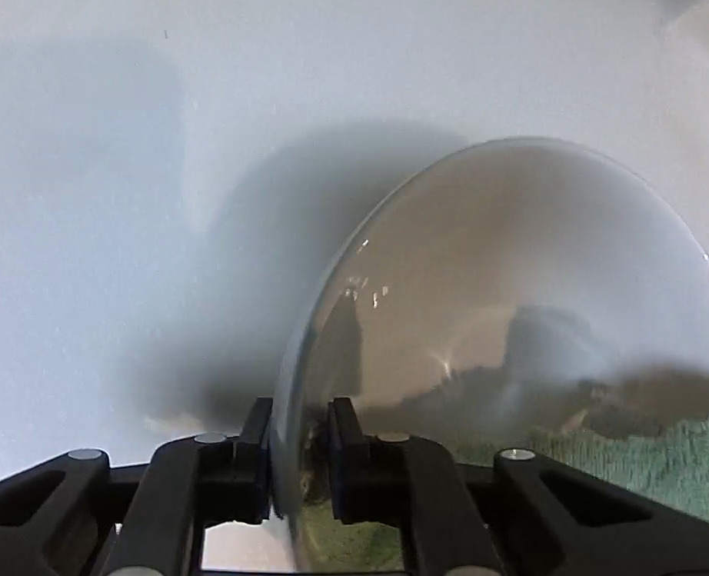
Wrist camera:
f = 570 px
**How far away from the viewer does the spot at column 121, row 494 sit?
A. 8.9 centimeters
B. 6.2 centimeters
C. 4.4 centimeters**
A. 8.9 centimeters

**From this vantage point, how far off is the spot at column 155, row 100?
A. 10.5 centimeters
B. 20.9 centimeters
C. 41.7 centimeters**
B. 20.9 centimeters

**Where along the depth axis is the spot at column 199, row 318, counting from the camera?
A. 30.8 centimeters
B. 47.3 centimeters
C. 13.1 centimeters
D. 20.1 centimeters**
D. 20.1 centimeters

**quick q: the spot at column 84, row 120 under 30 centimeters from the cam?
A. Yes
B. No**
A. Yes

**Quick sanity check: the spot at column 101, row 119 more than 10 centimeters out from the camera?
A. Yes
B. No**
A. Yes

